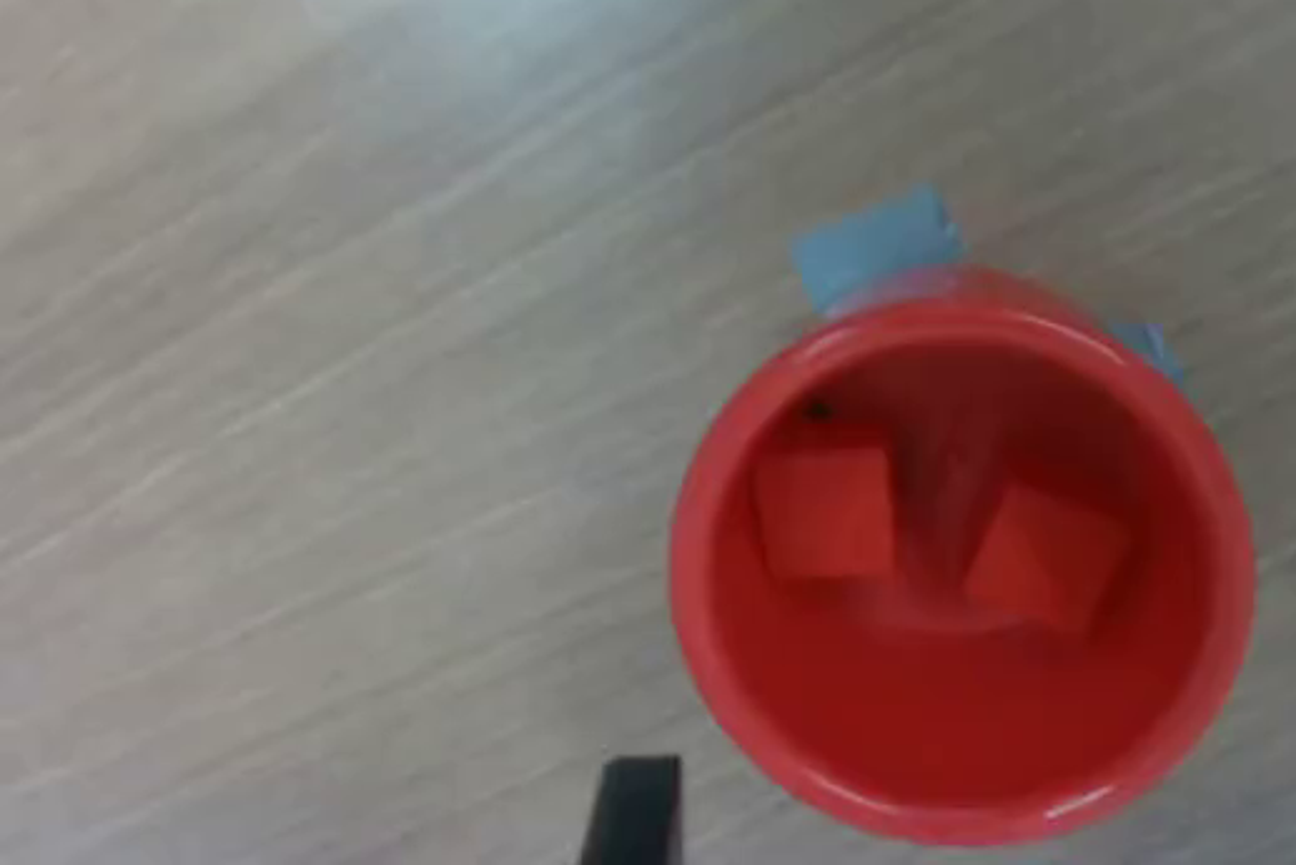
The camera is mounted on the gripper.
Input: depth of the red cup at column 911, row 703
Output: 29.9 centimetres
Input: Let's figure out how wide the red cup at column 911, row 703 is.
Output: 9.5 centimetres
